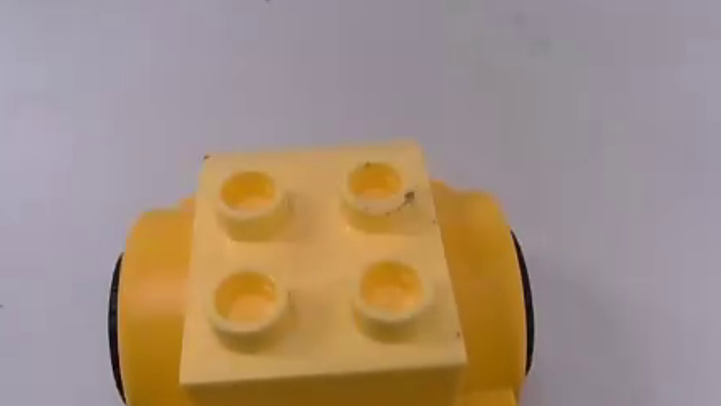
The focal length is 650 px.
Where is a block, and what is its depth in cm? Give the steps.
Location: (325, 333)
Opposite edges: (186, 304), (452, 286)
Size in pixels = √((452 - 186)² + (304 - 286)²) = 267 px
Actual size ≈ 3.1 cm
Distance = focal length × actual size / size in pixels = 650 × 3.1 / 267 = 7.5 cm
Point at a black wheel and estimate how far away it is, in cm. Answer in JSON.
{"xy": [111, 320], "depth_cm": 9.5}
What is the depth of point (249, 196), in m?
0.09
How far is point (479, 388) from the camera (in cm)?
9.0
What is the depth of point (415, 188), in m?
0.08
